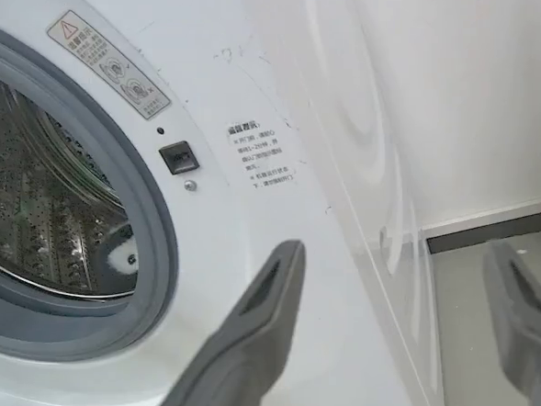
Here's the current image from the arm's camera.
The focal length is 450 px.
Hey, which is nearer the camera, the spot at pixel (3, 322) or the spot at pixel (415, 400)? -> spot at pixel (415, 400)
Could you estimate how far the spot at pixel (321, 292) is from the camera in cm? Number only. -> 36.4
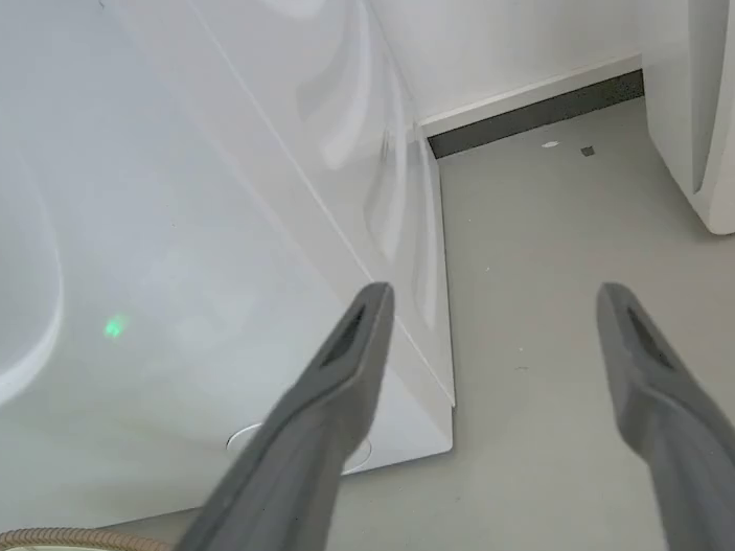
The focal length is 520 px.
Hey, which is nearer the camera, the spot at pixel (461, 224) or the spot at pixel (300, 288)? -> spot at pixel (300, 288)
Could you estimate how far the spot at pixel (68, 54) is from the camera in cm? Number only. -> 22.1
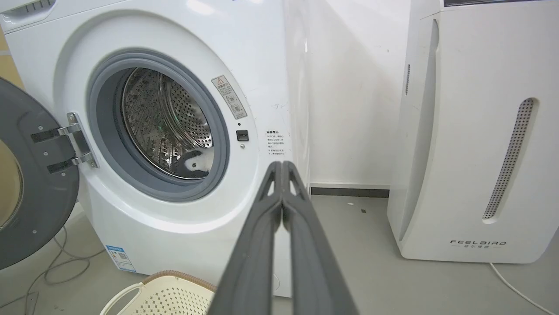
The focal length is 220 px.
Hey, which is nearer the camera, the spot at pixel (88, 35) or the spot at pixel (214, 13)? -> spot at pixel (214, 13)
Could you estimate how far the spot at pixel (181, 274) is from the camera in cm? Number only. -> 52.3
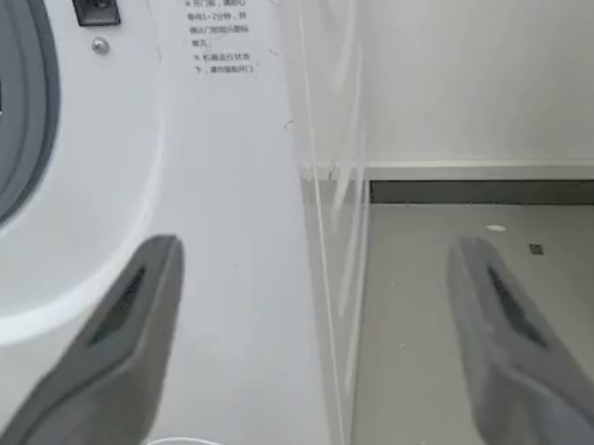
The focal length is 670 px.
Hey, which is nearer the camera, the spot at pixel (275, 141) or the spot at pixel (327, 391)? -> spot at pixel (275, 141)
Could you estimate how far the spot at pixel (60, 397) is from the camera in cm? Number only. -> 8.0
